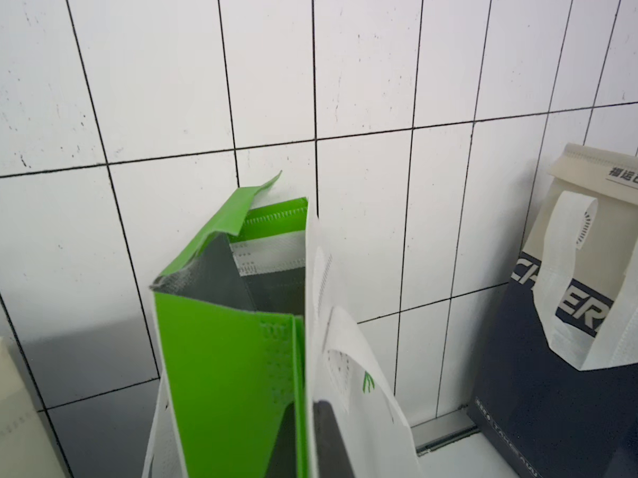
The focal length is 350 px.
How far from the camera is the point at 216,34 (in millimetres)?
199

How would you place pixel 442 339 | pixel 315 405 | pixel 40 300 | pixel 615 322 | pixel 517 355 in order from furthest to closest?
pixel 442 339, pixel 517 355, pixel 615 322, pixel 40 300, pixel 315 405

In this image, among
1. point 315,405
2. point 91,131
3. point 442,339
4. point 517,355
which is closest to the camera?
point 315,405

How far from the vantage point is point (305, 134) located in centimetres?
24.3

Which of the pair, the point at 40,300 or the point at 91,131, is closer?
the point at 91,131

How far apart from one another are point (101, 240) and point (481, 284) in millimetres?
341

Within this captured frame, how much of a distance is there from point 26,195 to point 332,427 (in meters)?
0.220

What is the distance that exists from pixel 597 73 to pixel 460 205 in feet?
0.522

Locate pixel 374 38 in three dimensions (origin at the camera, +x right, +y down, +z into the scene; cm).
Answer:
(3.7, -12.7, 23.5)

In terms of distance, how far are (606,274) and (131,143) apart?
0.322 m

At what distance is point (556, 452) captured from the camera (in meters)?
0.297

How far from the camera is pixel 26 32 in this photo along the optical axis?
16.8 cm

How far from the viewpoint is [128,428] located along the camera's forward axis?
0.923ft

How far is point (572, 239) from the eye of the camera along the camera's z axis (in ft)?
0.909

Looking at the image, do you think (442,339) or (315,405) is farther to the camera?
(442,339)

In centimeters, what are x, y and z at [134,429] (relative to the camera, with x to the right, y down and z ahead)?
(-14.8, 14.2, 28.4)

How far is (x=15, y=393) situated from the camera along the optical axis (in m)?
0.116

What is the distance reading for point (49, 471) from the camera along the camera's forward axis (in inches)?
5.14

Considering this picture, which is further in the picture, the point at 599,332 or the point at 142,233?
the point at 599,332

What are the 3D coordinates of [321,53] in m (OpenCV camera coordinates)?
(0.001, -0.114, 0.226)

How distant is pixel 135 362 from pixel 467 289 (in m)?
0.306

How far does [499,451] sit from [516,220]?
0.200 m

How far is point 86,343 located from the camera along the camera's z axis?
243 mm
